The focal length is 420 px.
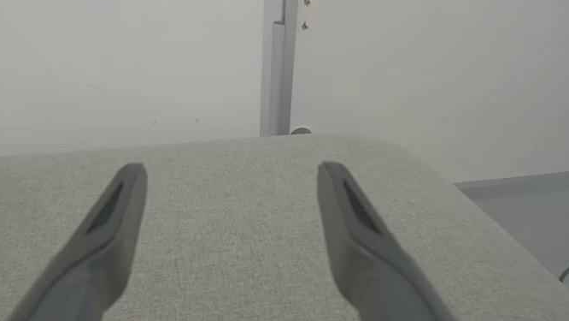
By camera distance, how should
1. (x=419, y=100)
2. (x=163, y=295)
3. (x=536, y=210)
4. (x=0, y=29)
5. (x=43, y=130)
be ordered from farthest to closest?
(x=536, y=210) → (x=419, y=100) → (x=43, y=130) → (x=0, y=29) → (x=163, y=295)

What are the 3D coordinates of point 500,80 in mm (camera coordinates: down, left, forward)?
(-156, -413, 861)

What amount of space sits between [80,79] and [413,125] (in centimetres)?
62.1

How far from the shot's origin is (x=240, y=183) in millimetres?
403

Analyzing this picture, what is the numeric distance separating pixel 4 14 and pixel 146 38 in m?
0.184

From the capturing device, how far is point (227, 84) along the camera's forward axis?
62.4cm

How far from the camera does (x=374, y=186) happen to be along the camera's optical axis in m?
0.433

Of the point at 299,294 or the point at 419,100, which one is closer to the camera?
the point at 299,294

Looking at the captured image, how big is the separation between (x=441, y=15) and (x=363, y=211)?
75.7cm

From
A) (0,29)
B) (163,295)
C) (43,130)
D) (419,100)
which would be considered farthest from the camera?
(419,100)

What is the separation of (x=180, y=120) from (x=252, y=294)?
0.394 m

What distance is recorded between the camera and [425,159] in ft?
3.010

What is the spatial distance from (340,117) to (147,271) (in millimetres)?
576

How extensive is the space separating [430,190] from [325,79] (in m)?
0.361

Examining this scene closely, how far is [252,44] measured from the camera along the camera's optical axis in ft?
1.981

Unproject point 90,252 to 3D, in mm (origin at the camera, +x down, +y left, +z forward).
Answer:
(18, 37, 79)

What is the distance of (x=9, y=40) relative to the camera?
49.0 cm

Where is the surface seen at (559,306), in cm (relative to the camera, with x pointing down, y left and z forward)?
(10.0, -18.9, 33.3)

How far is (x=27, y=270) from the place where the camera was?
0.279 meters

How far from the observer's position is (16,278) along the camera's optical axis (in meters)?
0.272

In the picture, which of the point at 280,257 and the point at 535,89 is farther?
the point at 535,89

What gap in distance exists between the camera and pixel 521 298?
334 millimetres

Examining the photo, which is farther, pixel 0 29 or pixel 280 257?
pixel 0 29
